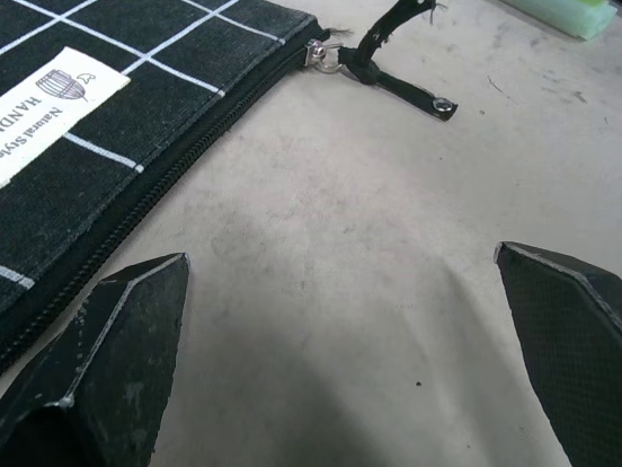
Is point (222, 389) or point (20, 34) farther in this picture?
point (20, 34)

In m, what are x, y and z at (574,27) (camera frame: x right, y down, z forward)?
(0.127, -0.100, 0.219)

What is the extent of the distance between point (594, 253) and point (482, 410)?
0.065 m

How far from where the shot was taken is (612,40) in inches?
8.83

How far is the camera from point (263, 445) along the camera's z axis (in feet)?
0.294

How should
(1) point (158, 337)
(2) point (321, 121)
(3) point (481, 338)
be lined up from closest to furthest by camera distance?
(1) point (158, 337)
(3) point (481, 338)
(2) point (321, 121)

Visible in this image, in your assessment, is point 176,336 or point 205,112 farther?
point 205,112

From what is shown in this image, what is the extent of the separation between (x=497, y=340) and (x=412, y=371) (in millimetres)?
24

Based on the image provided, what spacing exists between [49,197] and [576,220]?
5.89 inches

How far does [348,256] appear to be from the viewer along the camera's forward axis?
121 millimetres

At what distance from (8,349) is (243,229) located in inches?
2.34

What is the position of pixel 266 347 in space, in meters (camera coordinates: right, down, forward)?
(-0.010, 0.026, 0.102)

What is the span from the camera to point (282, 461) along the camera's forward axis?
88mm

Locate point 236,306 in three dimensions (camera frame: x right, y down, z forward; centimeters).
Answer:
(-1.8, 1.8, 10.8)

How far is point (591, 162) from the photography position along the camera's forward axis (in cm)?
16.1

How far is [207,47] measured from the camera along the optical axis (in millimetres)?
152

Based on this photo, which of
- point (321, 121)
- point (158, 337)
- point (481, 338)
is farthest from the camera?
point (321, 121)

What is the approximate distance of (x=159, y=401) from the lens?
0.252 feet

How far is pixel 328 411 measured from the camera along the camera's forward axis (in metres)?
0.096

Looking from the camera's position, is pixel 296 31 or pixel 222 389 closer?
pixel 222 389

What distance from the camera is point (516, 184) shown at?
14.8 cm

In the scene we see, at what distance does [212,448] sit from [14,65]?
0.406 feet

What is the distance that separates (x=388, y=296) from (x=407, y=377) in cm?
2.1
